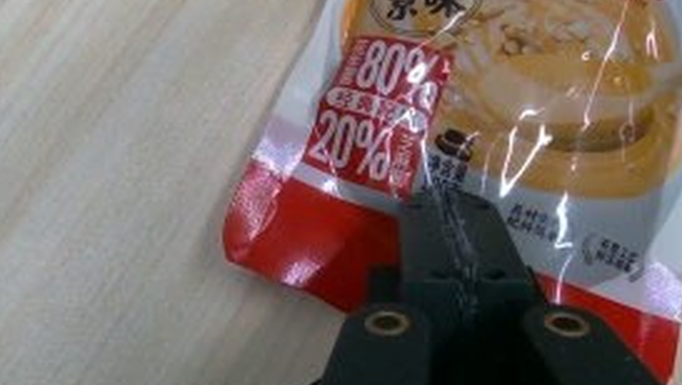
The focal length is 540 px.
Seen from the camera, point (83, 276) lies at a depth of 11.2 centimetres.
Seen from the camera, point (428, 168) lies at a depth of 9.6 centimetres.
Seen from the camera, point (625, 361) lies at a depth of 5.9 centimetres.
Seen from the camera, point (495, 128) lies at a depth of 10.6 centimetres.
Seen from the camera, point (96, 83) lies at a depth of 12.0 centimetres.
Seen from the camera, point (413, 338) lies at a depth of 6.6 centimetres.
